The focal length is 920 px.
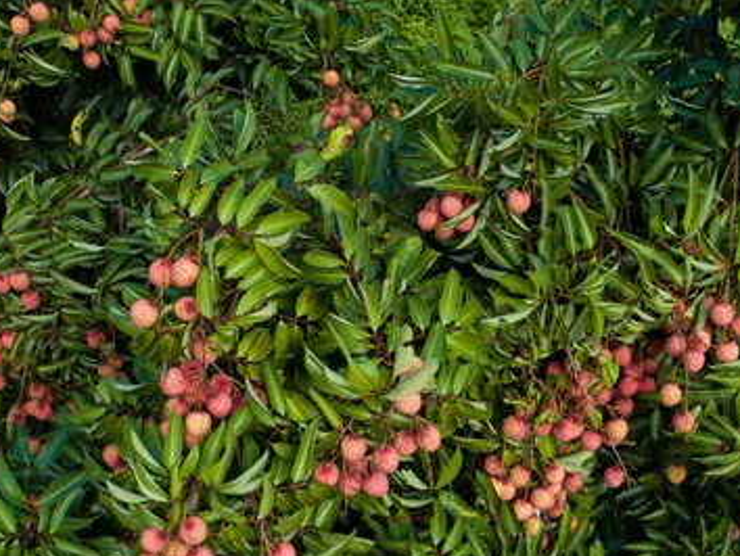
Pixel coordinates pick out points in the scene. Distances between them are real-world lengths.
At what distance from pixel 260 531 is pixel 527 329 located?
60 centimetres

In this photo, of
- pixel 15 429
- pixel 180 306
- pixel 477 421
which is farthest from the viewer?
pixel 15 429

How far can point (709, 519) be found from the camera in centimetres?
214

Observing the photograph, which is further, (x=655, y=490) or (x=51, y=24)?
(x=51, y=24)

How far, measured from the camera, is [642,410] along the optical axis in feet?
6.47

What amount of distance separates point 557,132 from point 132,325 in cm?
82

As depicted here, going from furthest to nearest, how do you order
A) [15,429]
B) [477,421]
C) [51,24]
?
[51,24], [15,429], [477,421]

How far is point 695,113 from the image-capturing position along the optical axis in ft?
6.40

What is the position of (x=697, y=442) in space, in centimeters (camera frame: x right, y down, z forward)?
(67, 33, 183)

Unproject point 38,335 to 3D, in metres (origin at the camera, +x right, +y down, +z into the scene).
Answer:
(-0.79, 0.14, 2.20)

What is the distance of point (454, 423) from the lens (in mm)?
1568

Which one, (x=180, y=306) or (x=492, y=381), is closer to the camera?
(x=180, y=306)

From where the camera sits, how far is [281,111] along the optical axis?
8.79ft

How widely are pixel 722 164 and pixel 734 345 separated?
417 mm

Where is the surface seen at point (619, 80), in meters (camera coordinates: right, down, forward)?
(0.50, -0.39, 1.84)

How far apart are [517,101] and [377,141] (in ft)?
0.93

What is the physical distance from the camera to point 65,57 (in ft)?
8.88

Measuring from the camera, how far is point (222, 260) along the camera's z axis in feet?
4.55

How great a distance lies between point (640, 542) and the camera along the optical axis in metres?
2.27

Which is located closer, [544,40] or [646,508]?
[544,40]

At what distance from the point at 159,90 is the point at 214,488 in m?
1.98

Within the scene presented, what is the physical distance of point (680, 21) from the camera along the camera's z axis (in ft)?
6.81

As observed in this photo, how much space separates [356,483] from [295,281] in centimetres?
34
